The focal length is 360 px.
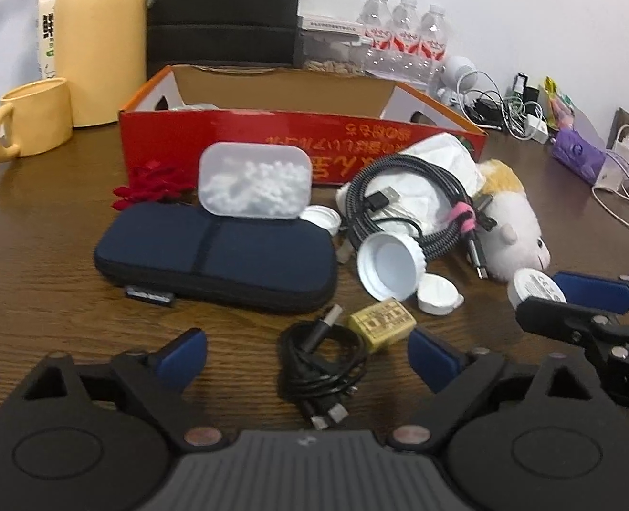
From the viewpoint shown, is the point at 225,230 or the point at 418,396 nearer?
the point at 418,396

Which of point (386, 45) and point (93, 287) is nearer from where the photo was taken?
point (93, 287)

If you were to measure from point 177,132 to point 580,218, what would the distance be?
46.8 cm

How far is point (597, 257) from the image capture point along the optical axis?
29.6 centimetres

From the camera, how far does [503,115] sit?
0.665m

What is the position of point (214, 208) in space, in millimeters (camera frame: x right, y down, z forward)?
(-57, -27, 198)

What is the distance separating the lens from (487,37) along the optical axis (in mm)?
633

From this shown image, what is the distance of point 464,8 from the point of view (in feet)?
1.923

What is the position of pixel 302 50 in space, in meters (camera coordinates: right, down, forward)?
(-0.018, -0.334, 0.513)

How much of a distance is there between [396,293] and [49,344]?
0.653 feet

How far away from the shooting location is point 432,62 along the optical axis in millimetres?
618

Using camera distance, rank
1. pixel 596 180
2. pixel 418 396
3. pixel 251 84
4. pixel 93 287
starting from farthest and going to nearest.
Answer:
pixel 596 180
pixel 251 84
pixel 93 287
pixel 418 396

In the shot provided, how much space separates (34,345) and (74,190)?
174 mm

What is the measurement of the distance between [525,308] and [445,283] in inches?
2.41

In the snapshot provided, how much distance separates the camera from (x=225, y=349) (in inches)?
6.66

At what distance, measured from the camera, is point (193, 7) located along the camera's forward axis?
17.44 inches

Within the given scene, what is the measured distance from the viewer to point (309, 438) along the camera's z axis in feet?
0.198

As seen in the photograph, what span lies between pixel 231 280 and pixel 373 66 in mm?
594

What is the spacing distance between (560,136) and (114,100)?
0.771 m

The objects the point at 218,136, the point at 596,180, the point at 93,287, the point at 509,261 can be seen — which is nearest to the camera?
the point at 93,287

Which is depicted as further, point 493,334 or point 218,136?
point 218,136

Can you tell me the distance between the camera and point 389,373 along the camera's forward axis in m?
0.171

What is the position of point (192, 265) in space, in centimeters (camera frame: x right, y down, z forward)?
(-6.2, 0.5, 17.5)
